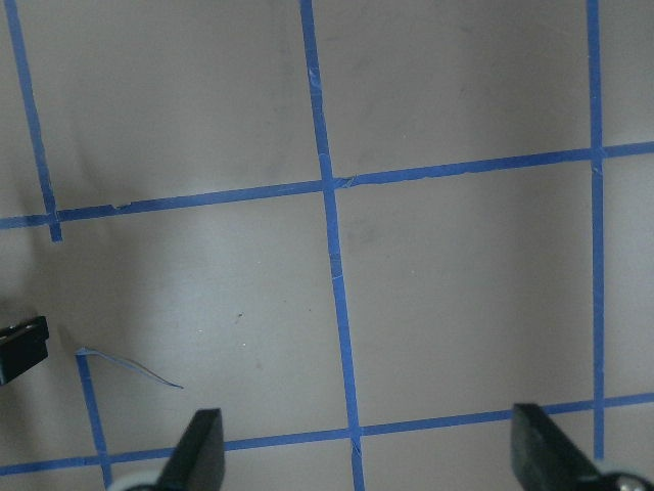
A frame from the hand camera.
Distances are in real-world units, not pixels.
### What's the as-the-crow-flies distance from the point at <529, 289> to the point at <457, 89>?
About 19.5 cm, straight-line.

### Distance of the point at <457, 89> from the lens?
Roughly 41.0 cm from the viewpoint.

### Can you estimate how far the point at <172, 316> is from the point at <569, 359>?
Roughly 38.0 cm.

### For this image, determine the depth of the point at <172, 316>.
Looks like 44.2 cm.

